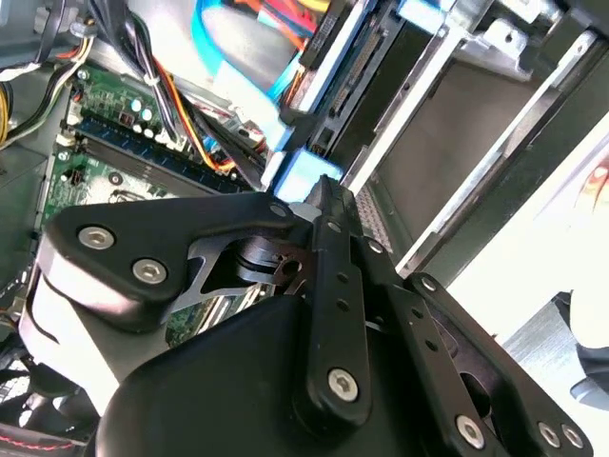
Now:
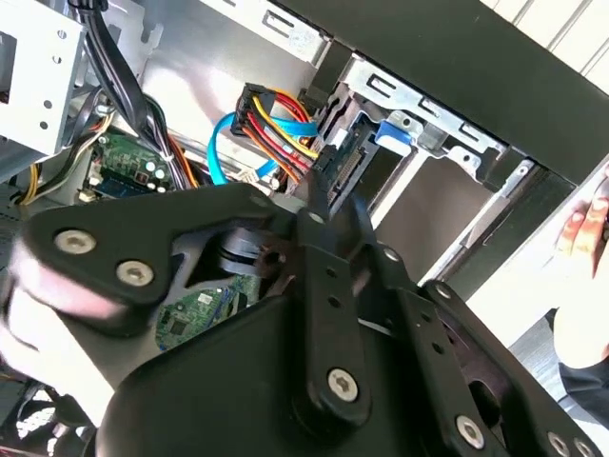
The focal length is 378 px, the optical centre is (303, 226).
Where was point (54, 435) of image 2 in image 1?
[29, 407]
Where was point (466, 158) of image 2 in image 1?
[508, 38]
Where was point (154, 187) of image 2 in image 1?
[141, 130]
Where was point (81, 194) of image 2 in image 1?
[58, 136]
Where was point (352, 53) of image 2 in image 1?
out of view
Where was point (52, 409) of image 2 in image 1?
[28, 379]
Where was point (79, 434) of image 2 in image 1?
[57, 406]
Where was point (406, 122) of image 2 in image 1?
out of view
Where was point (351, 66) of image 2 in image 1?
out of view
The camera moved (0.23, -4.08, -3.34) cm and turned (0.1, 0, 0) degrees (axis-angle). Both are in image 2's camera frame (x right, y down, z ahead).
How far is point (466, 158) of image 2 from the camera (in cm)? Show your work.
In image 1: (508, 38)
Lens distortion: small
Without the rotation = (508, 38) rotated by (-0.1, 0, 0) degrees = (508, 39)
Shift in y = 39 - 158 = -119 px
Pixels from centre = 39 - 226 = -187 px
Depth = (focal length · move down - pixels from centre · move ahead) / shift = (378 · (-4.08) - (-187) · (-3.34)) / (-119) = (-1542.24 - 624.58) / (-119) = -2166.82 / (-119) = 18.2 cm
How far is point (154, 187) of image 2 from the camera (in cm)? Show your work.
In image 1: (141, 130)
Lens distortion: small
Without the rotation = (141, 130) rotated by (-0.1, 0, 0) degrees = (141, 131)
Shift in y = 131 - 187 = -56 px
Pixels from centre = 131 - 226 = -95 px
Depth = (focal length · move down - pixels from centre · move ahead) / shift = (378 · (-4.08) - (-95) · (-3.34)) / (-56) = (-1542.24 - 317.3) / (-56) = -1859.54 / (-56) = 33.2 cm
